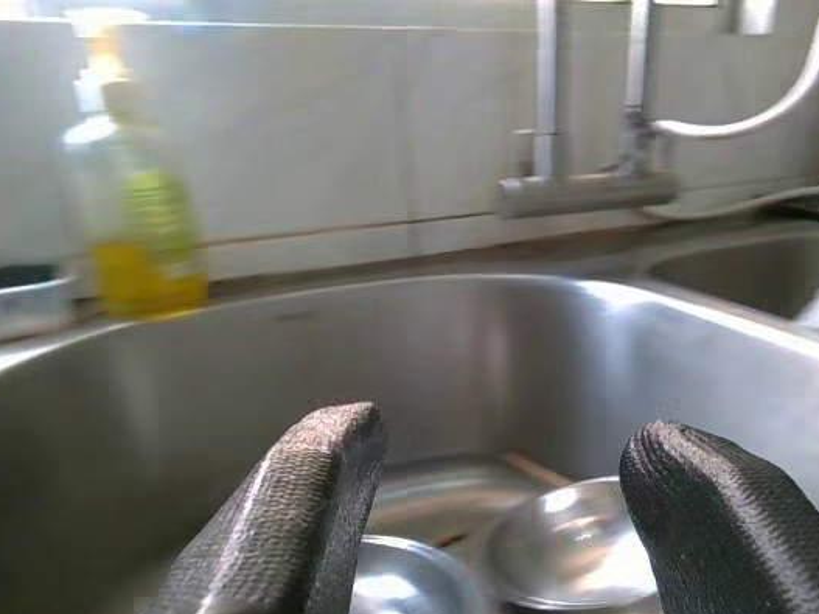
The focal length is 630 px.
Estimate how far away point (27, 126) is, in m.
0.42
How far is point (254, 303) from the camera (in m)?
0.47
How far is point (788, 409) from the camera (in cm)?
36.3
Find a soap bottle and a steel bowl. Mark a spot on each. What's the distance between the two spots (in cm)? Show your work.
Soap bottle: pixel (131, 202), depth ≈ 40.5 cm
Steel bowl: pixel (561, 560), depth ≈ 40.6 cm
Offset across the image ≈ 36.2 cm
Depth offset = 40.6 − 40.5 = 0.1 cm
Total distance = √(offset across the image² + depth offset²) = √(36.2² + 0.1²) = 36.2 cm
